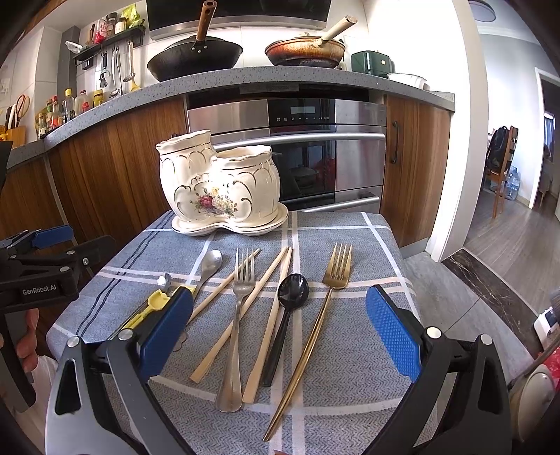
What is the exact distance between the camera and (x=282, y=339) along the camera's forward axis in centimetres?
16.3

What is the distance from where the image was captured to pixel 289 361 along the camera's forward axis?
0.486 feet

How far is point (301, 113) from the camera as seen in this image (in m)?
0.509

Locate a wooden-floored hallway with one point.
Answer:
[508,238]

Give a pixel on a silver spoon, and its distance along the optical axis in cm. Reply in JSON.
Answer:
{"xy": [210, 263], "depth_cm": 26.7}

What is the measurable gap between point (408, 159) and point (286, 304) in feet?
2.478

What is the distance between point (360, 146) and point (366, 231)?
1.366 feet

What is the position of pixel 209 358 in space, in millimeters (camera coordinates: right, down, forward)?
(-57, 108, 151)

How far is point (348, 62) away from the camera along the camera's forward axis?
904mm

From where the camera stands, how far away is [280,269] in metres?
0.249

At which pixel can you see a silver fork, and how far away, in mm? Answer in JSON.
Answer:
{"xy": [238, 315], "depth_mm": 192}

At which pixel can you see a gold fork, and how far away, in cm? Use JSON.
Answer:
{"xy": [336, 273], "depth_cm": 23.0}

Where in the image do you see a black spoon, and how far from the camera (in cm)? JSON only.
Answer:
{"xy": [292, 291], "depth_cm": 20.2}

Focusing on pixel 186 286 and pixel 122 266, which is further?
pixel 122 266

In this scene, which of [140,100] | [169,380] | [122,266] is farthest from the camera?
[140,100]

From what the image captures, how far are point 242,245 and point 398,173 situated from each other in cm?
67.0

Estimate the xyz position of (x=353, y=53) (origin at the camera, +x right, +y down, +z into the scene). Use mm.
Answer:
(443, -1024, 875)

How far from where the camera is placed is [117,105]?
33.7 centimetres

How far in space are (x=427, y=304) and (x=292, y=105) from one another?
35.43 inches

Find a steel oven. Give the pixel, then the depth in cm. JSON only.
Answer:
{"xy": [315, 158], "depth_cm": 58.1}

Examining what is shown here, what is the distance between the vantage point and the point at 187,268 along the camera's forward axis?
26.0 cm

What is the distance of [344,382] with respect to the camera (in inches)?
4.92

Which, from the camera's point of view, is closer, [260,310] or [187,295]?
[187,295]
